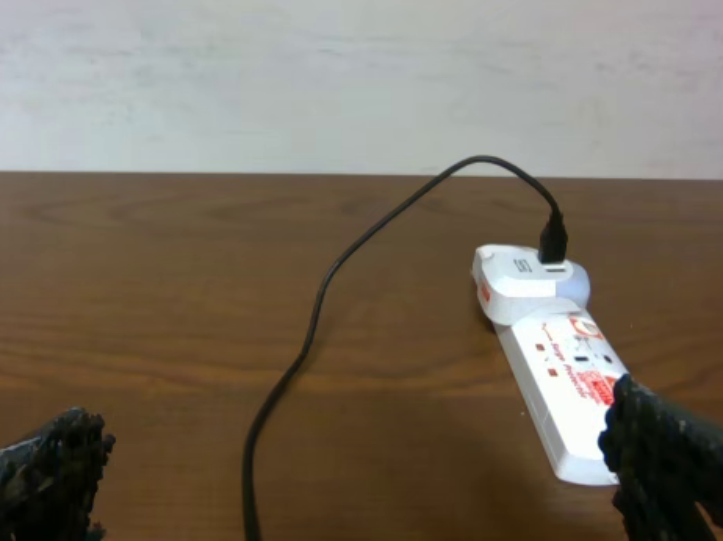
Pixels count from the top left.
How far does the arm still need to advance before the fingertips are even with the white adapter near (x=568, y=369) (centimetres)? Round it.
18 cm
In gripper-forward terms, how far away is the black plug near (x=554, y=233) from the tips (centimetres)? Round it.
25 cm
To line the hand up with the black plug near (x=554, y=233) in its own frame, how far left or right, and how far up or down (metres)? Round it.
0.14 m to the right, then 0.06 m down
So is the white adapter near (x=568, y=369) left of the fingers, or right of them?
right
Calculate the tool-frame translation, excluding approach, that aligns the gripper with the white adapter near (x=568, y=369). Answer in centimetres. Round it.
14 cm to the right, then 12 cm down
